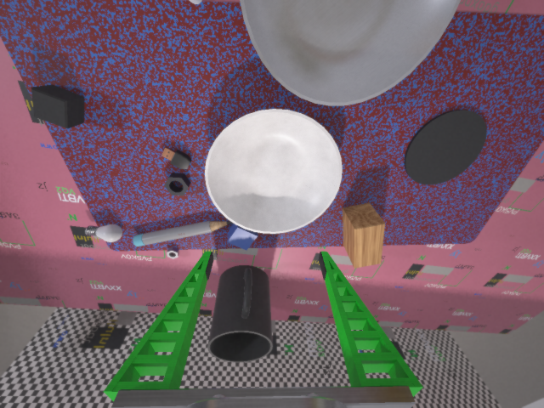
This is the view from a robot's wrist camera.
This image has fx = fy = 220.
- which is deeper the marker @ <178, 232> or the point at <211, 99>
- The marker @ <178, 232>, by depth.
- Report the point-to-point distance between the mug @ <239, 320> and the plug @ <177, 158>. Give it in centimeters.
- Approximately 22.5 cm.
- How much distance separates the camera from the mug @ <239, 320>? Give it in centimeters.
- Roughly 30.1 cm.
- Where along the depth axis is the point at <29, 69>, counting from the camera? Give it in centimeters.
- Close to 21.6 cm.
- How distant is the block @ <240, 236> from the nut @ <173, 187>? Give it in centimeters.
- Looks like 10.9 cm.
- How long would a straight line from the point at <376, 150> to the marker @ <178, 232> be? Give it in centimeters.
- Close to 28.8 cm.
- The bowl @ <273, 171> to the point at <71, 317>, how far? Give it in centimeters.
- Straight line: 65.4 cm.
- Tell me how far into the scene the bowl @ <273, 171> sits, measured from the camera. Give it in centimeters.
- Maybe 28.5 cm.
